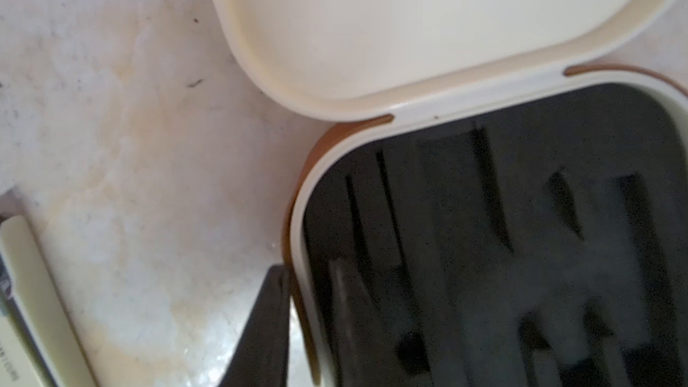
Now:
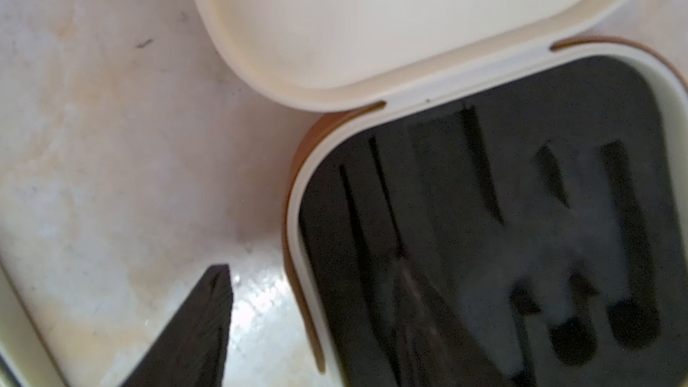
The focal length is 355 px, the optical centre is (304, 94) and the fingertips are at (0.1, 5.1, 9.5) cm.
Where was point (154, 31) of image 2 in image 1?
[205, 71]
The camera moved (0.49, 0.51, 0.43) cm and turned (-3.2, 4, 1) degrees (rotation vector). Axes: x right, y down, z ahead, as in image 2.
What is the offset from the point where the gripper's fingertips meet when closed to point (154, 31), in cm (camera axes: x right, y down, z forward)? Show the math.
Match in image 1: (205, 71)
Lens distortion: small
Without the rotation = (205, 71) rotated by (3.2, -4, -1) degrees = (177, 52)
Shift in x = 177 − 154 = 23 px
Pixels from centre = 177 − 304 = -127 px
Depth = (focal length × move right − pixels from centre × move ahead) / shift = (355 × 0.49 − (-127) × 0.43) / 23 = (173.95 − (-54.61)) / 23 = 228.56 / 23 = 9.9 cm
Right of the camera ≈ -4.2 cm
Down from the camera ≈ -1.6 cm
From the fingertips = (right, down, depth) − fingertips = (-4.2, -1.6, 9.9) − (0.1, 5.1, 9.5) = (-4.3, -6.7, 0.4) cm
Between the fingers? no
